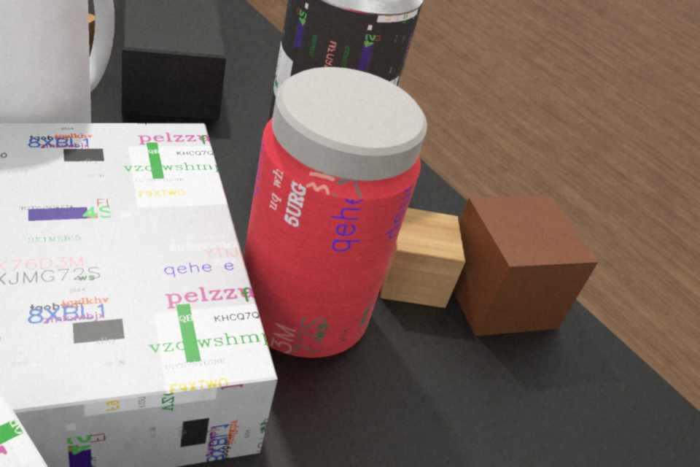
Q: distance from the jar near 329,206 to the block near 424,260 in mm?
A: 97 mm
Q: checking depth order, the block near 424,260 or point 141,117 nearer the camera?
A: the block near 424,260
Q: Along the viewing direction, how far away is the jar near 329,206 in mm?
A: 265 mm
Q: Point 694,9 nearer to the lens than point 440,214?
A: no
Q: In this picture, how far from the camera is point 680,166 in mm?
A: 2007 mm
